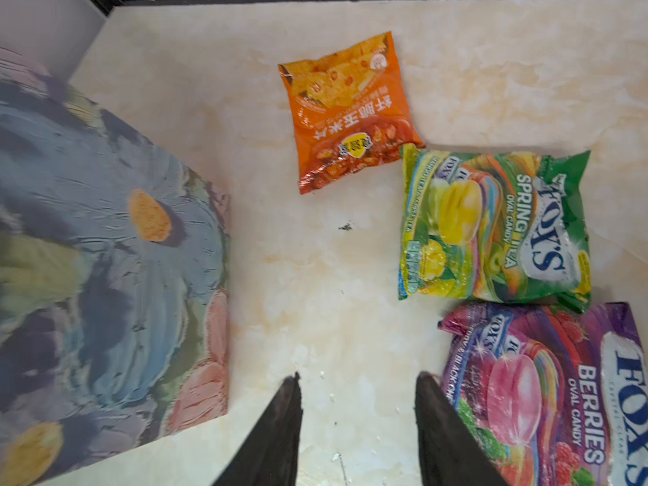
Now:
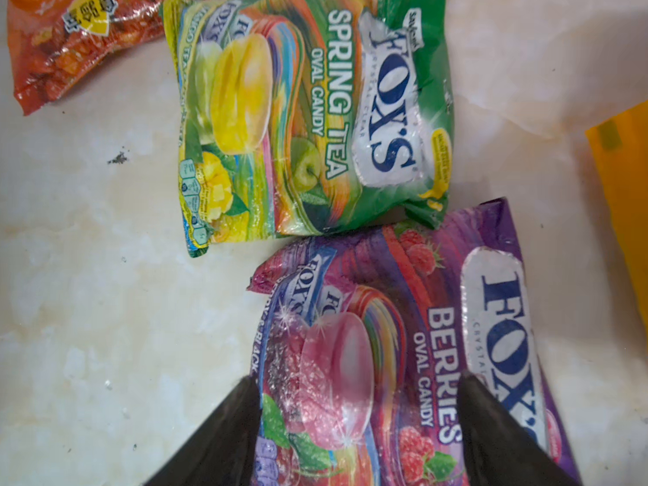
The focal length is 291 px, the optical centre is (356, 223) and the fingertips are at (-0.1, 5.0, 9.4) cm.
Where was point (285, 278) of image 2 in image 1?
[477, 325]
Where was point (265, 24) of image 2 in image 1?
[477, 175]
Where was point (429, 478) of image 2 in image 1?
out of view
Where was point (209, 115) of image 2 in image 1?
[437, 219]
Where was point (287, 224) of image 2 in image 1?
[480, 291]
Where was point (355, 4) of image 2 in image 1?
[531, 171]
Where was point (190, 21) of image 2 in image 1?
[426, 165]
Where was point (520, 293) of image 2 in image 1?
[642, 369]
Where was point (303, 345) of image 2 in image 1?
[492, 370]
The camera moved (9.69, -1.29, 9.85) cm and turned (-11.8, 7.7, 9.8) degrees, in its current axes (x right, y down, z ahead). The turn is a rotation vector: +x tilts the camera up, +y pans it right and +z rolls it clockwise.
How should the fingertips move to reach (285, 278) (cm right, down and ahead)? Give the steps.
In image 1: (477, 325)
Lens distortion: small
With the camera's turn undone = (477, 325) rotated by (11.8, -7.7, -9.8) degrees = (439, 242)
Disparity in x = 439 - 285 = 154 px
Pixels from centre = 439 - 356 = 83 px
Depth = (focal length * move right - pixels from centre * move ahead) / disparity = (291 * 9.69 - 83 * 9.85) / 154 = (2819.79 - 817.55) / 154 = 2002.24 / 154 = 13.0 cm
Right of the camera ~ -3.2 cm
Down from the camera ~ 2.3 cm
Offset = (right, down, depth) - fingertips = (-3.2, 2.3, 13.0) - (-0.1, 5.0, 9.4) = (-3.1, -2.7, 3.6) cm
Between the fingers? no
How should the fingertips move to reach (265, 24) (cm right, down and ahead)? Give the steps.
In image 1: (477, 175)
Lens distortion: small
With the camera's turn undone = (477, 175) rotated by (11.8, -7.7, -9.8) degrees = (424, 97)
Disparity in x = 424 - 265 = 159 px
Pixels from centre = 424 - 356 = 68 px
Depth = (focal length * move right - pixels from centre * move ahead) / disparity = (291 * 9.69 - 68 * 9.85) / 159 = (2819.79 - 669.8) / 159 = 2149.99 / 159 = 13.5 cm
Right of the camera ~ -4.2 cm
Down from the camera ~ -8.7 cm
Offset = (right, down, depth) - fingertips = (-4.2, -8.7, 13.5) - (-0.1, 5.0, 9.4) = (-4.1, -13.7, 4.1) cm
Between the fingers? no
